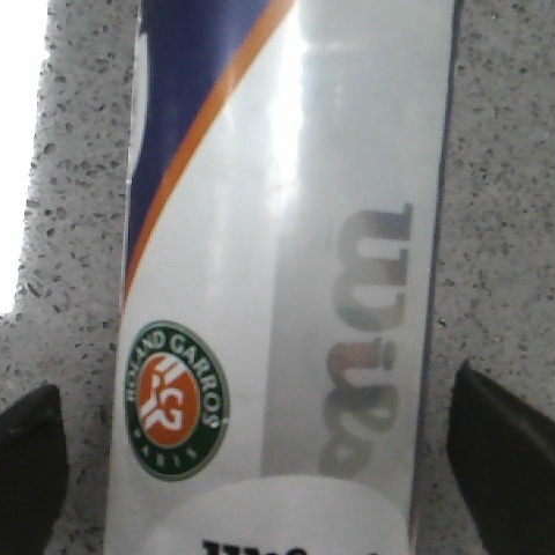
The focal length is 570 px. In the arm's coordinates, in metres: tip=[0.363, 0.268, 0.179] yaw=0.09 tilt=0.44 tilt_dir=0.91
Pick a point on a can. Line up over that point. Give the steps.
Can: at (288, 135)
Going straight down, the gripper lands at: (261, 420)
Error right in the image ≈ 0.000 m
Error up in the image ≈ 0.054 m
Image right, in the arm's axes = (cos(yaw), sin(yaw)) = (cos(0.09), sin(0.09)) = (0.996, 0.090)
Image up, in the arm's axes = (-sin(yaw), cos(yaw)) = (-0.090, 0.996)
Move = error right · image right + error up · image up = 0.000 · (0.996, 0.090) + 0.054 · (-0.090, 0.996) = (-0.005, 0.054) m
New position = tip + move = (0.363, 0.268) + (-0.005, 0.054) = (0.358, 0.322) m
Length of the move = √((-0.005)² + 0.054²) = 0.054 m
Lined up to begin with (within 0.02 m)? 0.054 ≥ 0.02, so no
